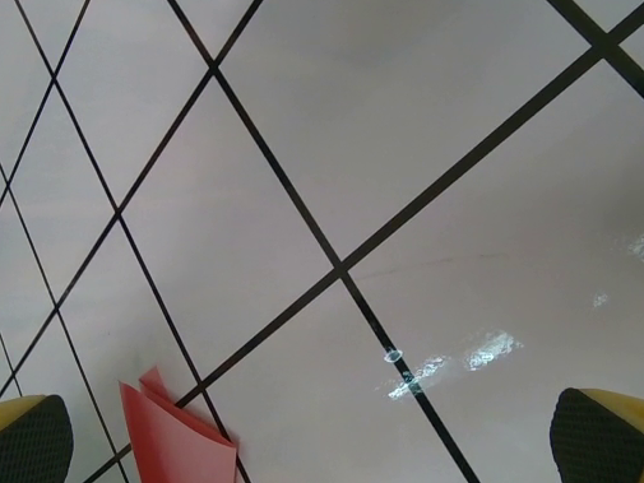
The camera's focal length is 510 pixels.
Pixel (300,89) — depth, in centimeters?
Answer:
18.0
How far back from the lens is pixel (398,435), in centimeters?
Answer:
17.0
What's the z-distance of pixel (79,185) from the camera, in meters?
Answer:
0.279
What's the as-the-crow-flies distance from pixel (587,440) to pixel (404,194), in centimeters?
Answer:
9.0
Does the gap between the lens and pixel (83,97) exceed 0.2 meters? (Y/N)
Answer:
Y.
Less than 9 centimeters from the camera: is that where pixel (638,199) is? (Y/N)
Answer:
N.
